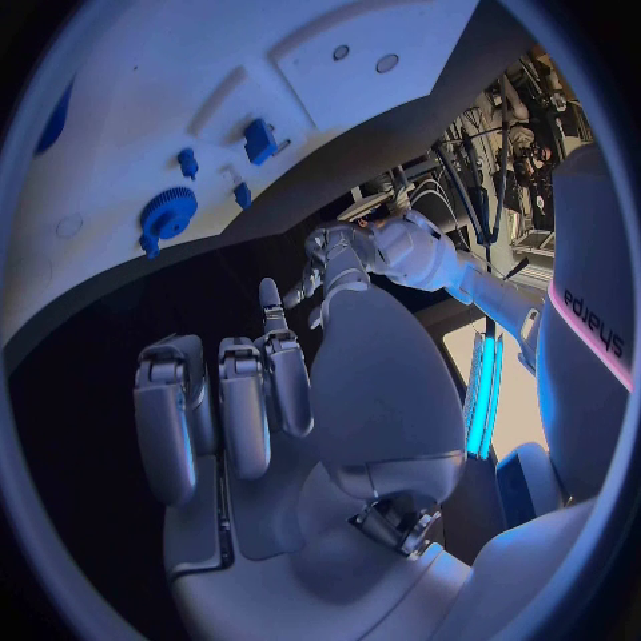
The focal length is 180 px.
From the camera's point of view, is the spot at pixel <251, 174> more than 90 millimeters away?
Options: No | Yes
Yes
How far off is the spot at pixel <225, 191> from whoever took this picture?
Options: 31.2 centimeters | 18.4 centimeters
18.4 centimeters
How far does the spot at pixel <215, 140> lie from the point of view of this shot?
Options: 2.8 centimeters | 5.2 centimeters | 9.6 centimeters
9.6 centimeters
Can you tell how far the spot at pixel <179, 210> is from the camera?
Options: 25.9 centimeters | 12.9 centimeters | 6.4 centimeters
12.9 centimeters
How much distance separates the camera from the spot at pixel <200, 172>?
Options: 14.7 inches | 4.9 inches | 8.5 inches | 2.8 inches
4.9 inches
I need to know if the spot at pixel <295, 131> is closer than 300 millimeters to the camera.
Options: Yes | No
Yes
